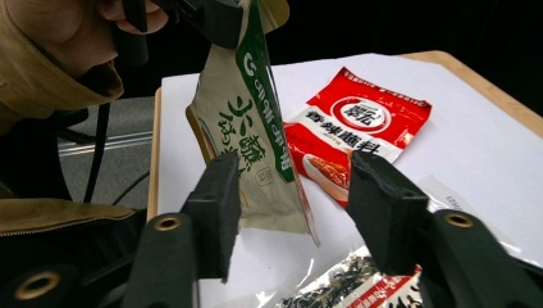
<question>So how far is pixel (309, 185) from the red packet @ (357, 121)? Answer in cm. Answer 'n/a' if you can't see it.</question>
<answer>About 13.0 centimeters.</answer>
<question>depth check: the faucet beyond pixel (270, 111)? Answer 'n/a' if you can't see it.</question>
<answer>n/a</answer>
